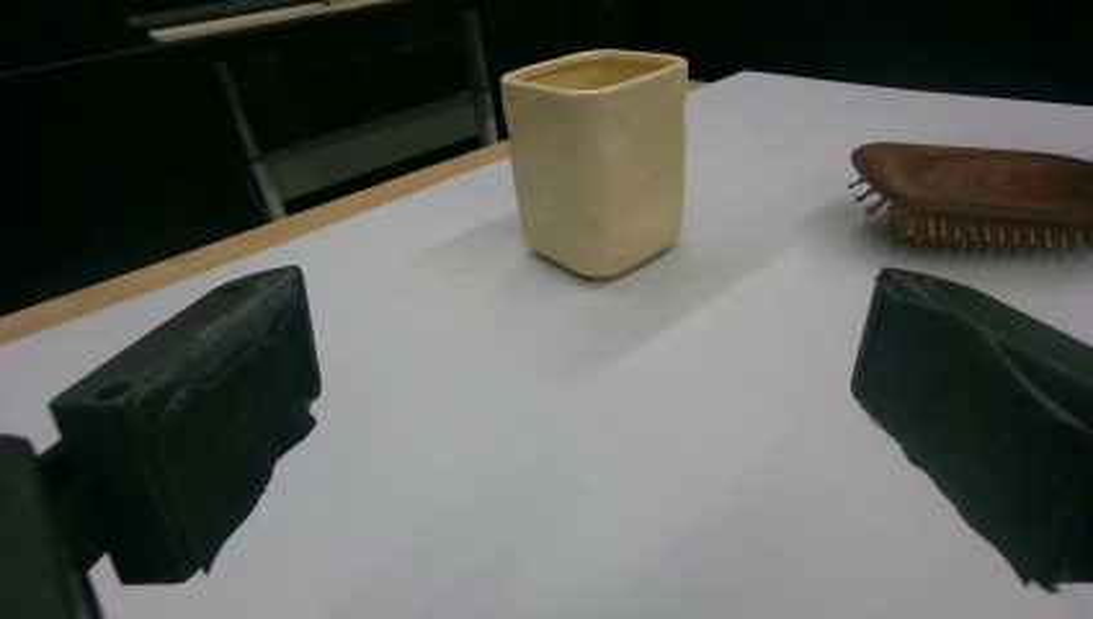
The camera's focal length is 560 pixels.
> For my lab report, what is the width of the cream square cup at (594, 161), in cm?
About 9.8 cm
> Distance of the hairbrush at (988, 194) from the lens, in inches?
About 12.2 in
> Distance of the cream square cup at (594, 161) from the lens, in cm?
About 28.1 cm
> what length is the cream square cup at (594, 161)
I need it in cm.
About 14.0 cm
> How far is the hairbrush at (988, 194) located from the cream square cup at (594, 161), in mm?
About 224 mm
